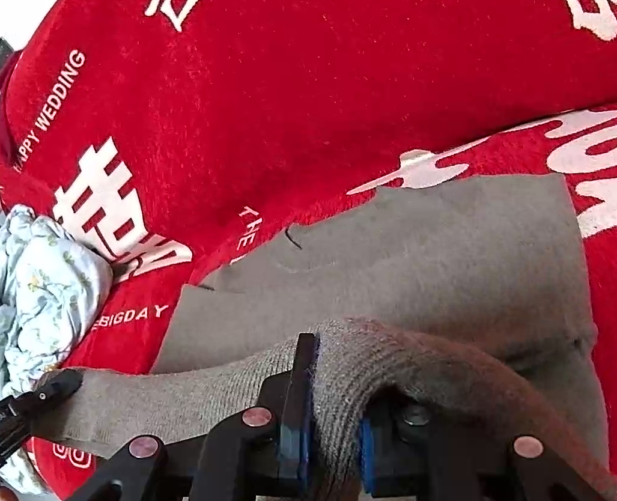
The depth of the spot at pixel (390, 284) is 29.1 centimetres.
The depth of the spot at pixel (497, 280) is 22.8 centimetres.
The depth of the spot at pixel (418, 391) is 8.4 centimetres.
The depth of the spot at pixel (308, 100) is 37.3 centimetres.
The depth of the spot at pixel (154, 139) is 51.0 centimetres.
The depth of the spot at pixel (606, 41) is 22.2 centimetres.
